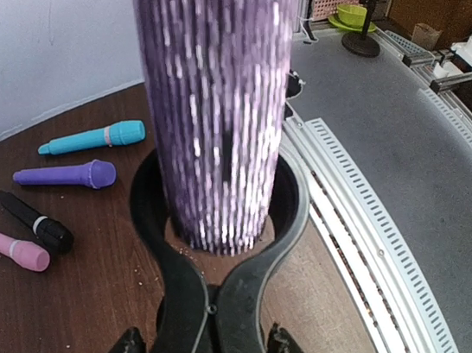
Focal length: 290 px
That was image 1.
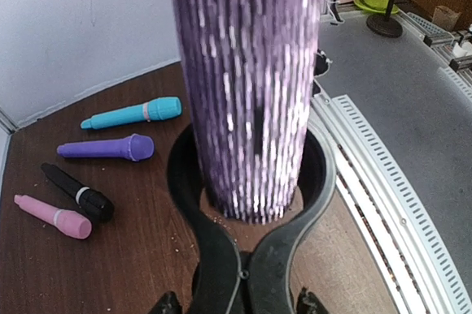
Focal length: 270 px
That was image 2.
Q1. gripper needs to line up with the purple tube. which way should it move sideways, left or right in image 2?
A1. left

